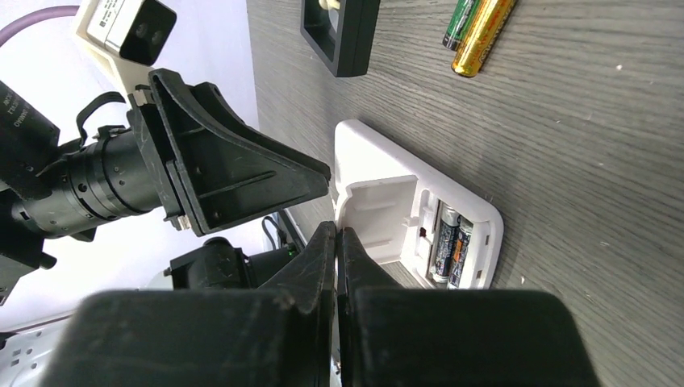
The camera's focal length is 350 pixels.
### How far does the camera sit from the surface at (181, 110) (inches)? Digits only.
8.1

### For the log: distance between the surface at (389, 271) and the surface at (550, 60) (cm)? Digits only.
16.2

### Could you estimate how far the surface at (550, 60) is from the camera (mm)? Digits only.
106

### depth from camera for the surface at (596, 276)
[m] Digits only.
0.106

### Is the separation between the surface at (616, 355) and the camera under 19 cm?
Yes.

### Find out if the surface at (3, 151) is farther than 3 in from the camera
Yes.

